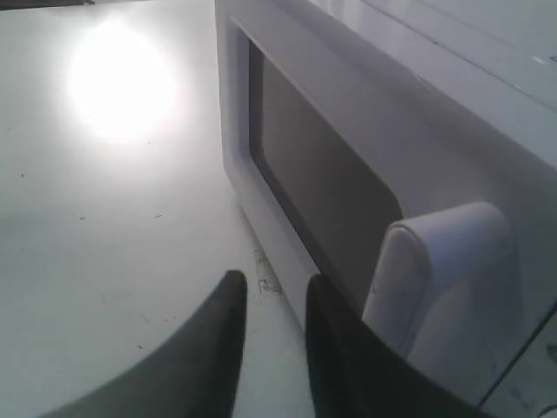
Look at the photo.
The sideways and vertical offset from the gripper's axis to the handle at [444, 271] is five centimetres to the right and one centimetre up.
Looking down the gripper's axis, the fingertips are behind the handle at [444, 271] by one centimetre.
